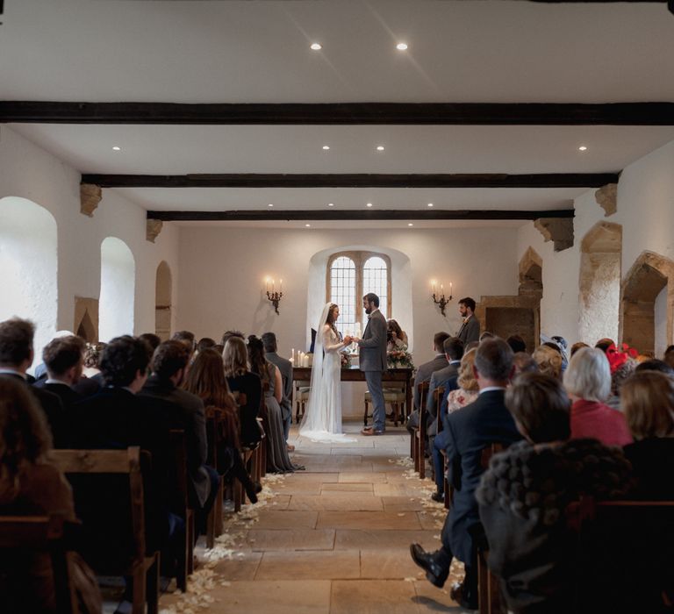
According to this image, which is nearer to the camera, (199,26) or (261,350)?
(199,26)

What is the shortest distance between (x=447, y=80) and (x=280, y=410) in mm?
3571

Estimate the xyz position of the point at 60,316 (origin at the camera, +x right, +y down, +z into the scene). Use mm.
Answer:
(-3175, 106, 8586)

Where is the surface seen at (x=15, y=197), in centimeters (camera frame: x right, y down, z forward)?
(-327, -111, 758)

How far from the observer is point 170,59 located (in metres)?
5.41

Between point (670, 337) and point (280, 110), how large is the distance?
4.52m

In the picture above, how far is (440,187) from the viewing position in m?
9.50

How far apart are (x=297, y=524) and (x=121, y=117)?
3807 mm

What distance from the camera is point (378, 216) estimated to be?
12250mm

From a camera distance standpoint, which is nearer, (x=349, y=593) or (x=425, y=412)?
(x=349, y=593)

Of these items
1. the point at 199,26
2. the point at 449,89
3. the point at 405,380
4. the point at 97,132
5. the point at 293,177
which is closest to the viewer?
the point at 199,26

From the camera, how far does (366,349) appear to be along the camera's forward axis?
1039cm

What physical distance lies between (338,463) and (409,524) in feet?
8.53

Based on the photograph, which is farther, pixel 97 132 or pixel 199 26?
pixel 97 132

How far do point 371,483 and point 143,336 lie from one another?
7.89 ft

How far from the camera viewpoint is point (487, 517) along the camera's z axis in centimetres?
239

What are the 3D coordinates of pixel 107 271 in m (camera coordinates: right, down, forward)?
(-3.59, -0.56, 11.68)

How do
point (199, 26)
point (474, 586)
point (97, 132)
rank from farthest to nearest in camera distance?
point (97, 132)
point (199, 26)
point (474, 586)

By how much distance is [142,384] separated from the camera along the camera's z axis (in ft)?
11.8

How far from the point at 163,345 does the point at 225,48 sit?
7.81ft

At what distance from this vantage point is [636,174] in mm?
8539

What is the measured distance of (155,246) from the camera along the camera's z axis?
12836 millimetres

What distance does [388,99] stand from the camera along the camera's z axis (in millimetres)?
6305
